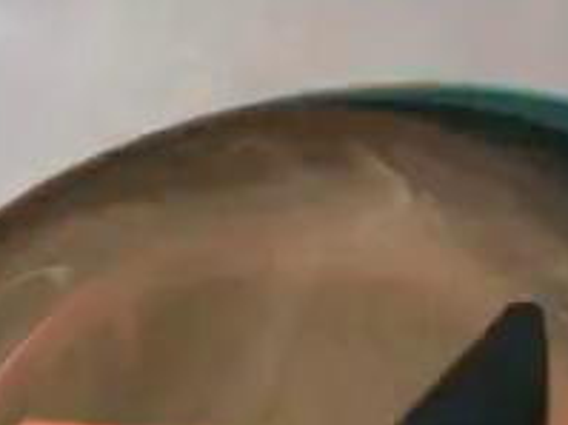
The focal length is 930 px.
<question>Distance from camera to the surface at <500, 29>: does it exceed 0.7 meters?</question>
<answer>no</answer>
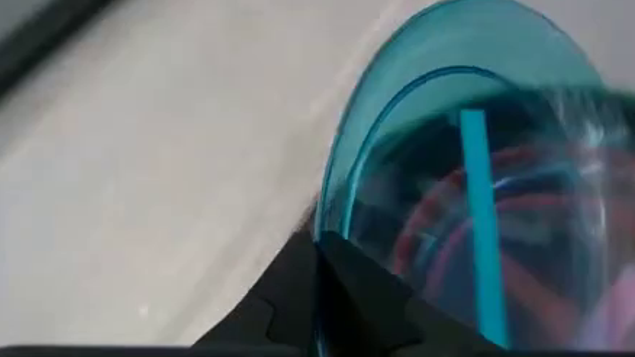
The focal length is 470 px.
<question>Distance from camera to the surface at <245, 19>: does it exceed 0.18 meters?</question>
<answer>yes</answer>
